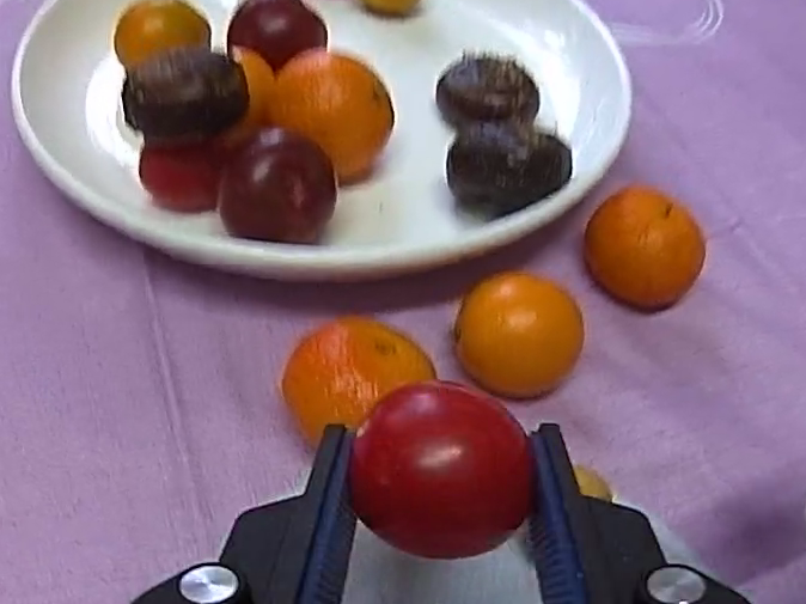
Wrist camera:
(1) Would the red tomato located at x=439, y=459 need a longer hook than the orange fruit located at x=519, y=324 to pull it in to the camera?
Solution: no
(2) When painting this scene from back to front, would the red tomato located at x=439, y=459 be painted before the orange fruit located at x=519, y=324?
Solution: no
